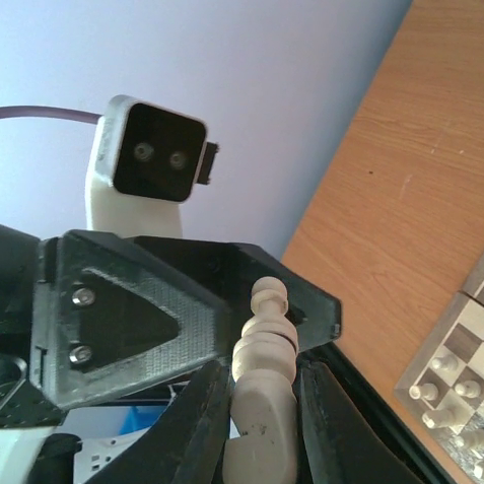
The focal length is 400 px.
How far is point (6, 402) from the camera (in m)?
0.254
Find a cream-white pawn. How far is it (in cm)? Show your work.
Location: (427, 391)
Endpoints: (409, 391), (438, 391)
Size in the image = 438 - 409 = 29 px
Physical size ≈ 3.2 cm
Distance from the camera = focal length * physical size / size in the image = 400 * 3.2 / 29 = 44.1 cm
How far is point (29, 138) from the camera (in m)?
0.516
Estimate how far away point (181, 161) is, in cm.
19.0
